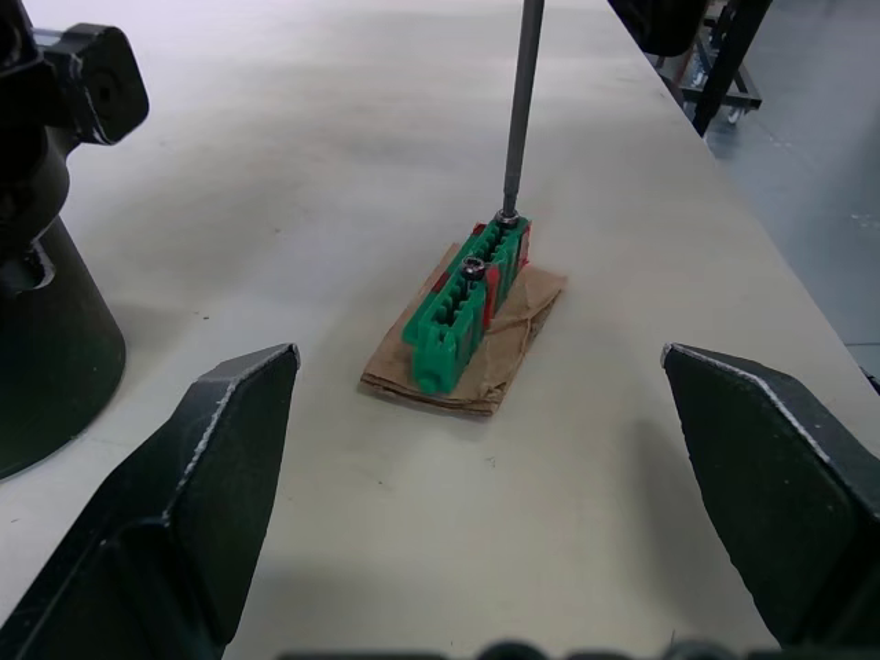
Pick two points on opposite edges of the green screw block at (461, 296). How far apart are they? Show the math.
Real size ≈ 1.3 cm
Opposite edges: (437, 283), (492, 315)
Apparent size = √((492 - 437)² + (315 - 283)²) = 64 px
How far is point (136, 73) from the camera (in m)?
0.076
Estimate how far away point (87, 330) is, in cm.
9.8
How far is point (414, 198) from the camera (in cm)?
15.4
